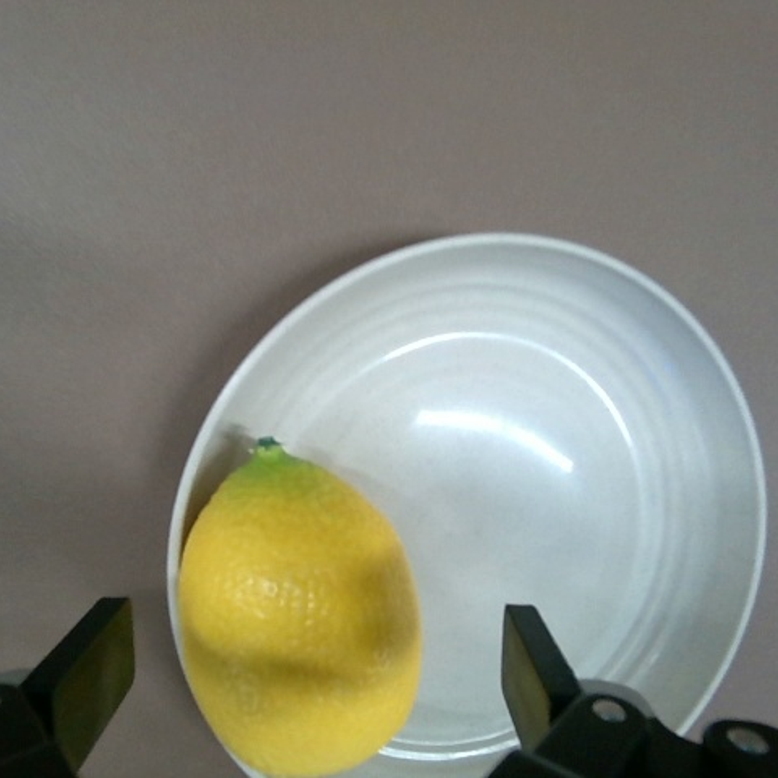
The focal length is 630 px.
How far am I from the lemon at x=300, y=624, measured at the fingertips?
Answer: About 21 millimetres.
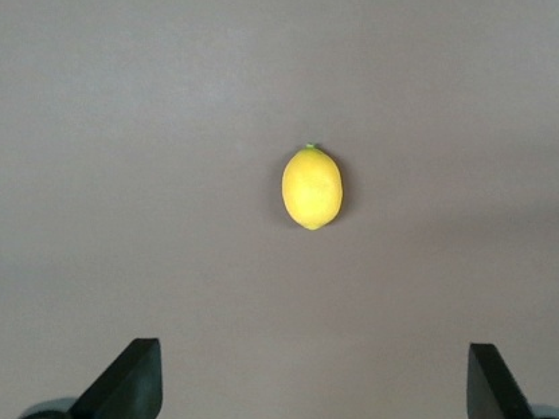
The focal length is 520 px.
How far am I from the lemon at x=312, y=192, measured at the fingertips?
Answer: About 387 millimetres.
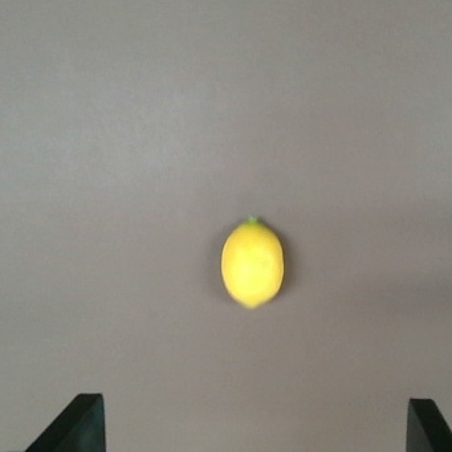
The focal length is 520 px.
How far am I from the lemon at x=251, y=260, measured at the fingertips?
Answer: About 357 millimetres.
